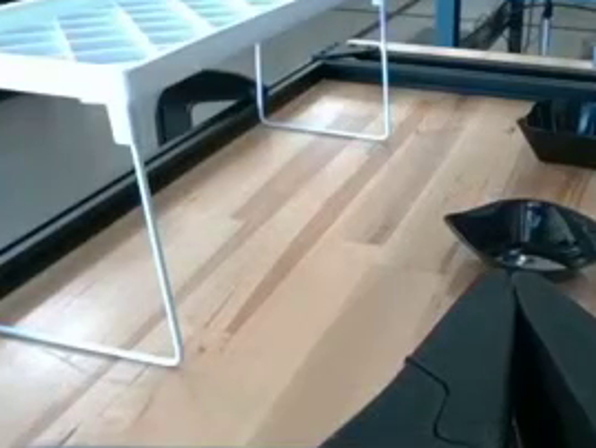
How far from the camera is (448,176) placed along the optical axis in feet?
1.878

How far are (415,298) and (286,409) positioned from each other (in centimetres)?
11.0

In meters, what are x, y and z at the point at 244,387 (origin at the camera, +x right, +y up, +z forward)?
(-0.024, -0.080, 0.371)

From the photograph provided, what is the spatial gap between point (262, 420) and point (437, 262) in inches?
6.44

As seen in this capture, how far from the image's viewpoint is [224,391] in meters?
0.369

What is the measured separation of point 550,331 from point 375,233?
0.414 meters

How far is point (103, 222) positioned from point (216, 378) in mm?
187

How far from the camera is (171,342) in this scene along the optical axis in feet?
1.335

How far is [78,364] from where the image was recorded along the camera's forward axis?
39.7 cm

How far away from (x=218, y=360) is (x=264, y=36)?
17.2cm

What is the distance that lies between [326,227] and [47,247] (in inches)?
6.80

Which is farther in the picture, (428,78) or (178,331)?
(428,78)

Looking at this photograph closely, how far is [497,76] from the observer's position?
73.5cm

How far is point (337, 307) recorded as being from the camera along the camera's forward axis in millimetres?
423

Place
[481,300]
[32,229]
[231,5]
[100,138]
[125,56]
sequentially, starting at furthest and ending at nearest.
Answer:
[100,138] → [32,229] → [231,5] → [125,56] → [481,300]

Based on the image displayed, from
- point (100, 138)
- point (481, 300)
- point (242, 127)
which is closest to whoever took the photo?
point (481, 300)

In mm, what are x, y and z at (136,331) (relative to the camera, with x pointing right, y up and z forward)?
(-83, -57, 417)

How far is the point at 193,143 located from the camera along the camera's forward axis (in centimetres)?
61.7

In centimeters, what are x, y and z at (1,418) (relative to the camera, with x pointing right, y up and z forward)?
(-13.1, -8.8, 36.7)

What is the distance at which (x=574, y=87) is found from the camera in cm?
70.0

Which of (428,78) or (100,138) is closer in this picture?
(428,78)

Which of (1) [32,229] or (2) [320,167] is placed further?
(2) [320,167]

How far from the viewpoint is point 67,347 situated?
16.17 inches
